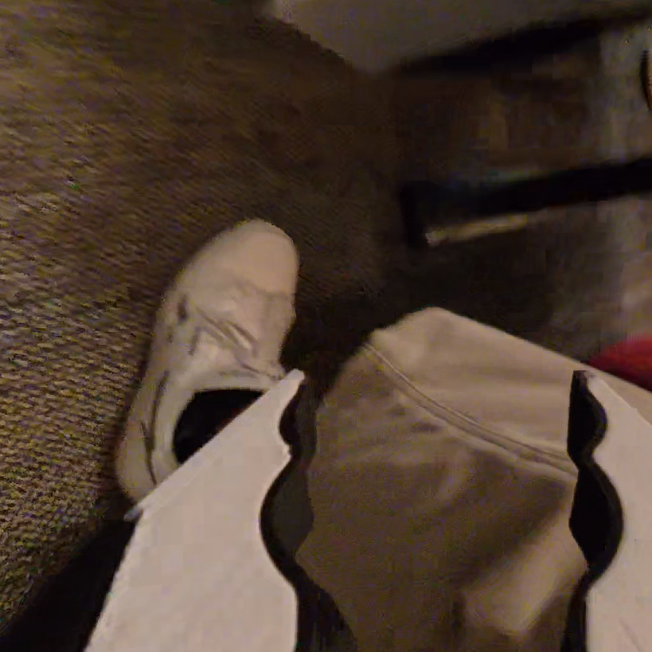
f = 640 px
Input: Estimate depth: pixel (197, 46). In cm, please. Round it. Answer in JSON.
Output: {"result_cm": 67}
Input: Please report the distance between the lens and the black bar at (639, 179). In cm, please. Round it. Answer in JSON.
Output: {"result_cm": 83}
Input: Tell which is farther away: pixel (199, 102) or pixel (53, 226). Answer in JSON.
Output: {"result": "pixel (199, 102)"}
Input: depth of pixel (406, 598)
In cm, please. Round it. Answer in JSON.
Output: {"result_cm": 35}
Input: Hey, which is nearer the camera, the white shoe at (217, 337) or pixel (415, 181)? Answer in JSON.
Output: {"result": "white shoe at (217, 337)"}
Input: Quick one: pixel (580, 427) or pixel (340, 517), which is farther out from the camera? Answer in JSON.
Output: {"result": "pixel (340, 517)"}
